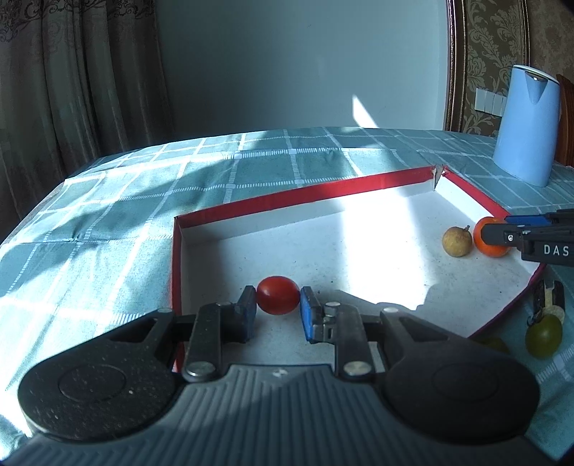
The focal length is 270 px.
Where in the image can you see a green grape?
[544,335]

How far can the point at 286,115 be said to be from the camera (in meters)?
1.077

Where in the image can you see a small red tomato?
(278,295)

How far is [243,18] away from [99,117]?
69.8cm

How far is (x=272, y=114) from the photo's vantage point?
1.086 metres

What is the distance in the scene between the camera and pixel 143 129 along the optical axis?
1.021 meters

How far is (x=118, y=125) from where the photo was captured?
0.806m

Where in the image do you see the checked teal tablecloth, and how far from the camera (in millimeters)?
(144, 201), 336 millimeters

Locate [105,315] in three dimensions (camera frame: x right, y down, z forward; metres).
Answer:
(-0.144, 0.073, 0.179)

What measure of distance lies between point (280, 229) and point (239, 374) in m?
0.204

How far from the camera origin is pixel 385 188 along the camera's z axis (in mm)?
288

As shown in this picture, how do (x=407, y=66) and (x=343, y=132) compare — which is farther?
(x=407, y=66)

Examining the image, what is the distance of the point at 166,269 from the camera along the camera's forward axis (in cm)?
22.2

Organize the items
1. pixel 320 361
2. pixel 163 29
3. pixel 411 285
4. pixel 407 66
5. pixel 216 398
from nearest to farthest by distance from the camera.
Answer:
pixel 216 398, pixel 320 361, pixel 411 285, pixel 407 66, pixel 163 29

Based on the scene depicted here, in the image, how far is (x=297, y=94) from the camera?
39.97 inches

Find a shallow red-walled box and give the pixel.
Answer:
[305, 192]

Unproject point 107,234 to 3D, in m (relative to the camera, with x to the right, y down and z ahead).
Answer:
(-0.207, 0.009, 0.274)

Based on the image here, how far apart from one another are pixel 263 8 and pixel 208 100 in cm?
49.1

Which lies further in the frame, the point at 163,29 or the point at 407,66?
the point at 163,29

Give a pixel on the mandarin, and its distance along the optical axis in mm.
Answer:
(483, 247), 201 mm

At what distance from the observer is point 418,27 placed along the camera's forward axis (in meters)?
0.711

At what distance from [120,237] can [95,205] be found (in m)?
0.133
